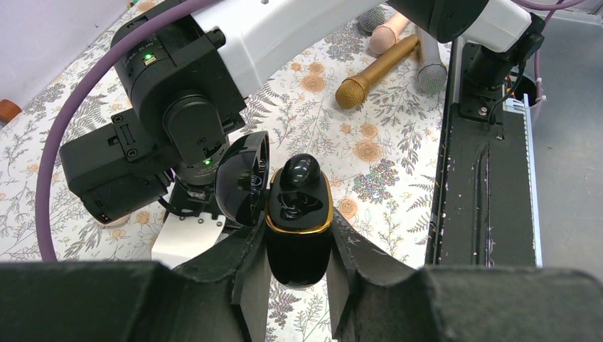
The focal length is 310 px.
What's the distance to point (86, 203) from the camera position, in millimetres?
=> About 221 millimetres
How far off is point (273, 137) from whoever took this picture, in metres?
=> About 0.500 metres
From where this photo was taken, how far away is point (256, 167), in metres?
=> About 0.103 metres
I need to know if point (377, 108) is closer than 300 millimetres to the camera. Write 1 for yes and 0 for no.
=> 0
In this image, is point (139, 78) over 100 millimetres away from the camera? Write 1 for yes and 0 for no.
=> 1
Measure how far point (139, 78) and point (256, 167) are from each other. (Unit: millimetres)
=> About 126 millimetres
